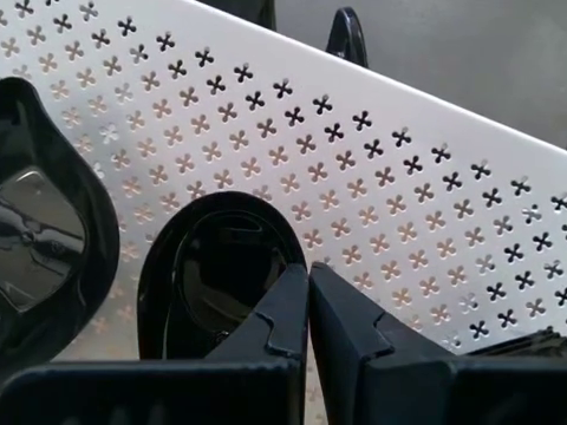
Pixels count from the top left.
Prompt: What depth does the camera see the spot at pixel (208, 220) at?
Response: Approximately 0.138 metres

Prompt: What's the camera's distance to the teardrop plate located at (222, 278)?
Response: Approximately 0.138 metres

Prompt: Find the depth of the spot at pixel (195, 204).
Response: Approximately 0.140 metres

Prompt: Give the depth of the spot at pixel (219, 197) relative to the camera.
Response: Approximately 0.139 metres

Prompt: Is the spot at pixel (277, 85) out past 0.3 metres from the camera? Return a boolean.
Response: False

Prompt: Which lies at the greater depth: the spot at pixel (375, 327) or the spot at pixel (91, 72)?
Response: The spot at pixel (91, 72)

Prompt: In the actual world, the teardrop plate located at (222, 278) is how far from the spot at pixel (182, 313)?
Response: Approximately 0.019 metres

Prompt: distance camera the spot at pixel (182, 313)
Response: Approximately 0.137 metres

